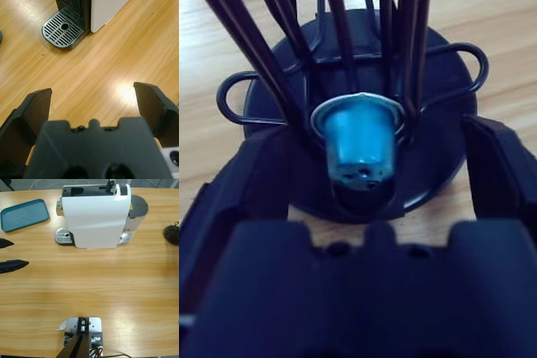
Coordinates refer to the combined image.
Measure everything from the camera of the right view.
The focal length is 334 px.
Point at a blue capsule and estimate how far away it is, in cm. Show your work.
Position in the image: (360, 144)
Edge pixels: (356, 94), (356, 190)
Size in pixels = 190 - 94 = 96 px
Real size: about 3.6 cm
Distance = focal length * real size / size in pixels = 334 * 3.6 / 96 = 12.5 cm
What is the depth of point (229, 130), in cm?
16.7
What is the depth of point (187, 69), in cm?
18.0
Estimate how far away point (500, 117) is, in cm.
16.2
